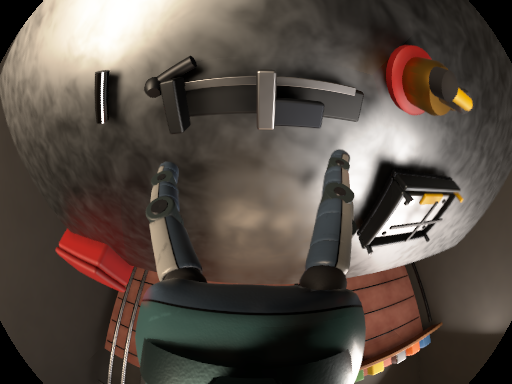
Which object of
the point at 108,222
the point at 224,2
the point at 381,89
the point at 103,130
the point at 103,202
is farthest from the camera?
the point at 108,222

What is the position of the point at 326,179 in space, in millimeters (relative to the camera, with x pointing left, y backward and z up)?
(-37, -86, 7)

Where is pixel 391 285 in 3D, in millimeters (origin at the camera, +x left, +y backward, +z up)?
(-2142, -1845, -1478)

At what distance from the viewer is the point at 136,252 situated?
0.473 meters

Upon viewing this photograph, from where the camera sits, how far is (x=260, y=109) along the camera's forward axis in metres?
0.148

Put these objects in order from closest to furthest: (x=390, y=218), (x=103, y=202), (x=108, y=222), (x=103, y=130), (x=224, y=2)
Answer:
(x=224, y=2) → (x=103, y=130) → (x=390, y=218) → (x=103, y=202) → (x=108, y=222)

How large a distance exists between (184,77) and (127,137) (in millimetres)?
132

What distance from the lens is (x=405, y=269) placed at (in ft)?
6.512

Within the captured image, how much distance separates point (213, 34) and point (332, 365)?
23.4 cm

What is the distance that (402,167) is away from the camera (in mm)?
223

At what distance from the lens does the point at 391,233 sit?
0.295 metres

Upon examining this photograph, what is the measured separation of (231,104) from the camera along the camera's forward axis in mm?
168

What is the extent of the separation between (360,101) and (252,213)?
24.3cm

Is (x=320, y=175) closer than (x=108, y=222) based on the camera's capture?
Yes

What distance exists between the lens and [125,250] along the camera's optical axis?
1.570ft

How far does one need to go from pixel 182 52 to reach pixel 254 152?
6.19 inches

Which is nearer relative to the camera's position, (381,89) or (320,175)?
(381,89)

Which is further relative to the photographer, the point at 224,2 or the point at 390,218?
the point at 390,218

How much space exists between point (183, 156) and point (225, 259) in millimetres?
313

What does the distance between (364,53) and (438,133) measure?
8.23 inches

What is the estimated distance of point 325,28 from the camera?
113 millimetres

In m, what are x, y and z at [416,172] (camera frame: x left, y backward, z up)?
(-0.300, -0.222, 0.036)

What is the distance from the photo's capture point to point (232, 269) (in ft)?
1.586
